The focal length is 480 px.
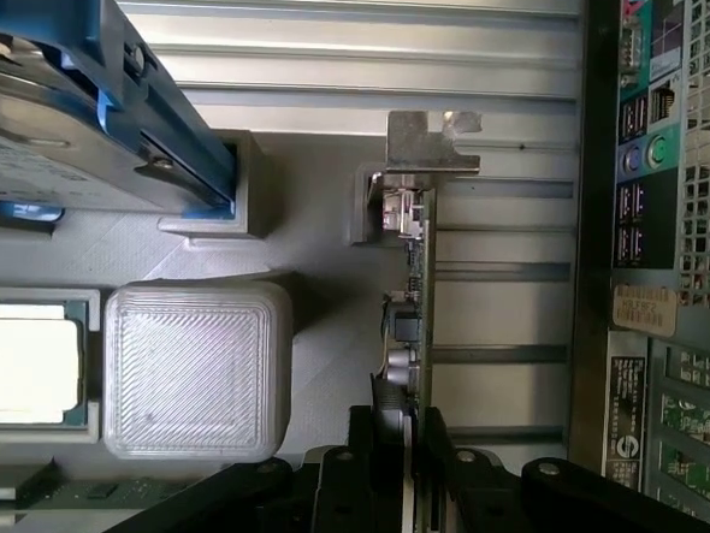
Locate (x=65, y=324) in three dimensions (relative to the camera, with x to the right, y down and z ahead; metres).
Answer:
(-0.119, 0.024, 0.194)

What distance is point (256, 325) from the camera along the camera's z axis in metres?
0.07

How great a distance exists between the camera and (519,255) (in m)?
0.22

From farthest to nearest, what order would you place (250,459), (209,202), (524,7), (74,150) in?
(524,7) → (209,202) → (74,150) → (250,459)

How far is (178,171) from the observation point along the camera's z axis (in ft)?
0.43

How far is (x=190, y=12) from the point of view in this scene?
0.22m

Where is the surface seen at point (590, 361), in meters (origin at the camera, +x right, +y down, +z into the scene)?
(0.104, 0.042, 0.207)

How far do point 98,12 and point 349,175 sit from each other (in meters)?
0.15

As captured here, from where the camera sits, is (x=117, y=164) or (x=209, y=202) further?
(x=209, y=202)

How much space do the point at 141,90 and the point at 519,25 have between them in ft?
0.64

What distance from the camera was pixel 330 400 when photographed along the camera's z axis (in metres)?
0.21

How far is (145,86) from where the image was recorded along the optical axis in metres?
0.09

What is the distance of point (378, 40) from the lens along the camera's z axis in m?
0.22

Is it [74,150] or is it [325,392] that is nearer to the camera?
[74,150]

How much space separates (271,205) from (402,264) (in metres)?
0.07

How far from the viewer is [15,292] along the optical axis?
19.8 centimetres

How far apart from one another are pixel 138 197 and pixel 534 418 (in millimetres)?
196

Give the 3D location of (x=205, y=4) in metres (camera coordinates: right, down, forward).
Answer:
(-0.069, -0.121, 0.219)

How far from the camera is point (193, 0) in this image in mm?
219

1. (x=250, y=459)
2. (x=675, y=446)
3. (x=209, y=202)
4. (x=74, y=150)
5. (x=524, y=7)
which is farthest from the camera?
(x=524, y=7)

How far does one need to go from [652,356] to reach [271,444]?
0.20 meters

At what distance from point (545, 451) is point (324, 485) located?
168mm
